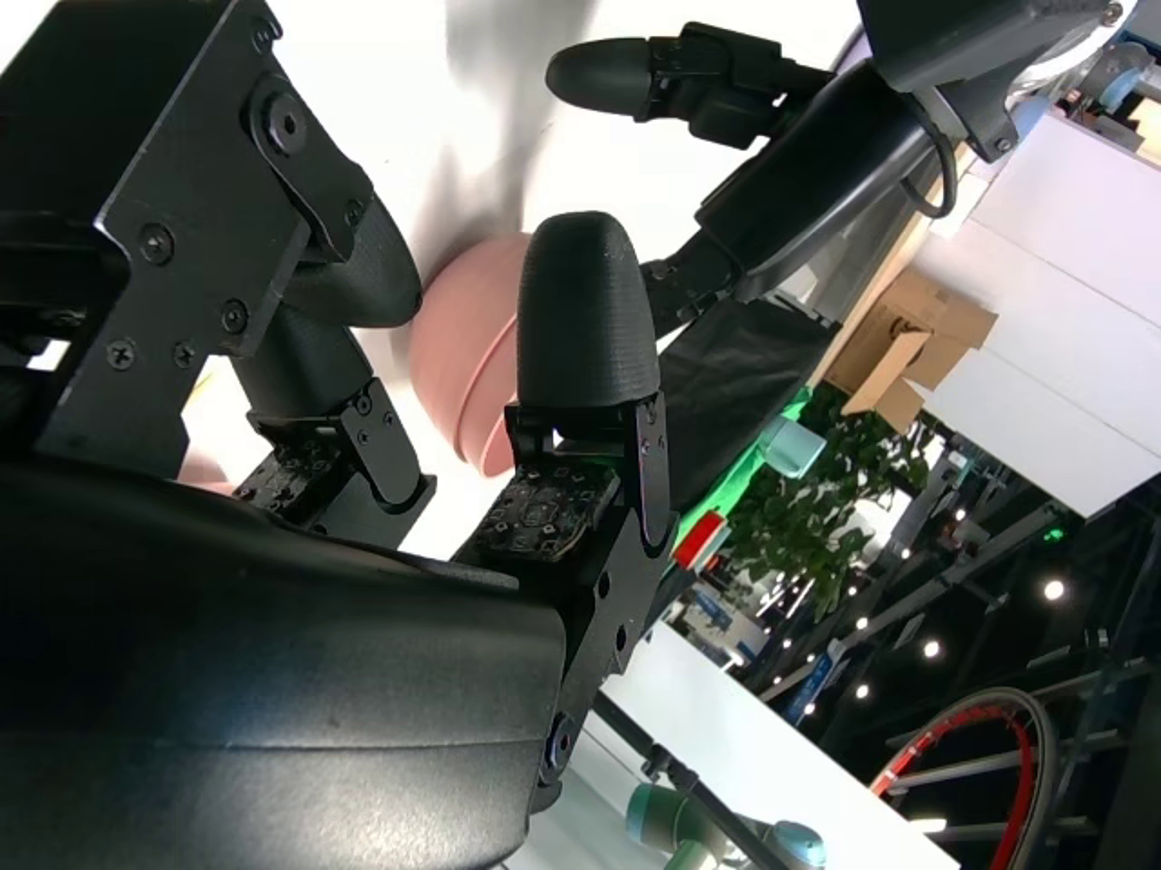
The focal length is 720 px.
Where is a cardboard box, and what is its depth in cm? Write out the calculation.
Pixel: (920, 327)
Opposite edges: (864, 319), (939, 381)
Apparent span = √((939 − 864)² + (381 − 319)²) = 97 px
True span ≈ 28.6 cm
Distance from the camera = focal length × true span ÷ apparent span = 720 × 28.6 ÷ 97 = 212.3 cm
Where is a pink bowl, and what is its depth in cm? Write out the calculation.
Pixel: (465, 321)
Opposite edges: (457, 451), (473, 247)
Apparent span = √((473 − 457)² + (451 − 247)²) = 205 px
True span ≈ 9.7 cm
Distance from the camera = focal length × true span ÷ apparent span = 720 × 9.7 ÷ 205 = 34.1 cm
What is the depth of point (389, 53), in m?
0.236
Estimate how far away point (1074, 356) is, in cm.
200.9
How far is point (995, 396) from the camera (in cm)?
214.9
